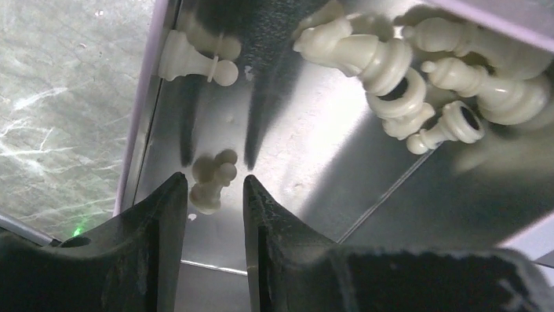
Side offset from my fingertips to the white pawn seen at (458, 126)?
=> Maybe 3 in to the right.
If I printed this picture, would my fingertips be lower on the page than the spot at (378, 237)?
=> No.
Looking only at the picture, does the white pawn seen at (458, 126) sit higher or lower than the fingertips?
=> The white pawn seen at (458, 126) is higher in the picture.
